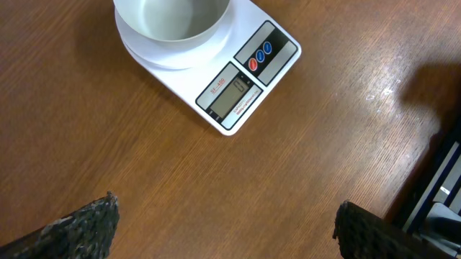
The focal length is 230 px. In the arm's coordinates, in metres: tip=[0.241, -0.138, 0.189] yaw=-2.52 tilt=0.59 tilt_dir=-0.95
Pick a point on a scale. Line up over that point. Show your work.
Scale: at (221, 75)
Where the gripper would land: (229, 178)
Gap right in the image ≈ -0.012 m
Gap up in the image ≈ 0.126 m
Image right, in the arm's axes = (cos(yaw), sin(yaw)) = (cos(-2.52), sin(-2.52)) = (-0.813, -0.582)
Image up, in the arm's axes = (-sin(yaw), cos(yaw)) = (0.582, -0.813)
Move = gap right · image right + gap up · image up = -0.012 · (-0.813, -0.582) + 0.126 · (0.582, -0.813) = (0.083, -0.095) m
Target = tip + move = (0.241, -0.138) + (0.083, -0.095) = (0.324, -0.233) m
Length of the move = √(0.083² + (-0.095)²) = 0.126 m
Lined up to begin with (within 0.02 m)? 0.126 ≥ 0.02, so no
